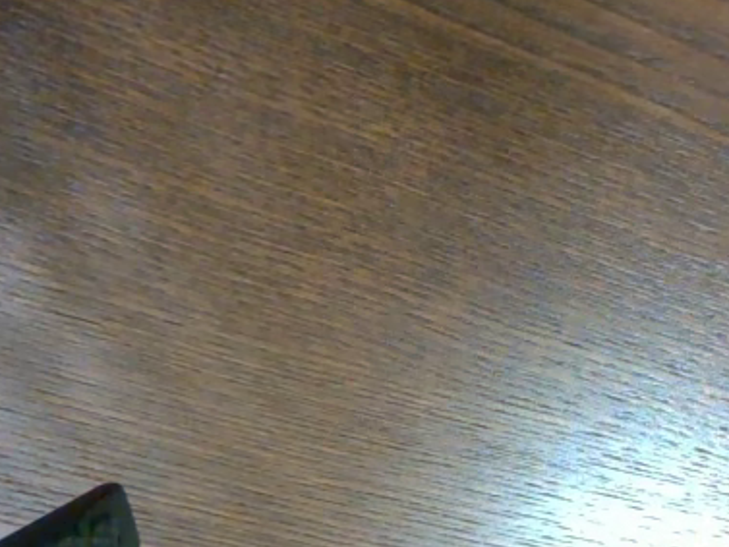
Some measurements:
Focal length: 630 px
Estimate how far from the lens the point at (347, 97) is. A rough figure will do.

13 centimetres

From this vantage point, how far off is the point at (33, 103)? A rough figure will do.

13 centimetres

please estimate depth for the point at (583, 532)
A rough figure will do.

15 centimetres

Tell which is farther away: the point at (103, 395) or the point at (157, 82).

the point at (103, 395)

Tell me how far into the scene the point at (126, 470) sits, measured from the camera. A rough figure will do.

16 centimetres

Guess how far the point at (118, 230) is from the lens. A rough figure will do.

14 centimetres

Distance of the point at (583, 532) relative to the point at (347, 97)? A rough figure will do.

12 centimetres

